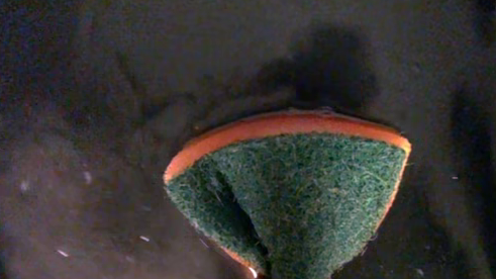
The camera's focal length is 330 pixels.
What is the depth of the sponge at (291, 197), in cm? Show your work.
Physical span ≈ 5.0 cm
Opposite edges: (207, 134), (362, 250)
Apparent span = √((362 − 207)² + (250 − 134)²) = 194 px
Distance = focal length × physical span ÷ apparent span = 330 × 5.0 ÷ 194 = 8.5 cm
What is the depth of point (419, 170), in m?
0.09
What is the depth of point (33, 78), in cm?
8.7
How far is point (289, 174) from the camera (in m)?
0.08
